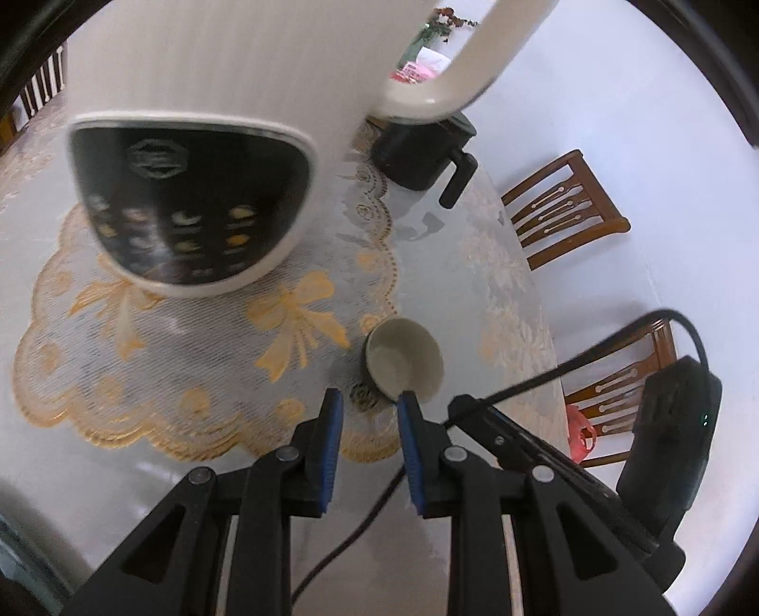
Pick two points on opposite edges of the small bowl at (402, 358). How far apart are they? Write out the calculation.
Actual span ≈ 5.9 cm
Edges: (372, 329), (435, 393)
Span in pixels = sqrt((435 - 372)^2 + (393 - 329)^2) = 90 px
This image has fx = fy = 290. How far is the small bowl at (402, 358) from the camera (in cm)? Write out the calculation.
Depth = focal length * actual span / span in pixels = 290 * 5.9 / 90 = 19.0 cm
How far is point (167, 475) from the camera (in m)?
0.117
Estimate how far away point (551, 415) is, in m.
0.287
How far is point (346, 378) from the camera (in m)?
0.192
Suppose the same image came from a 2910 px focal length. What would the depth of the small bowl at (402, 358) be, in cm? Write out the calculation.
Depth = focal length * actual span / span in pixels = 2910 * 5.9 / 90 = 190.8 cm
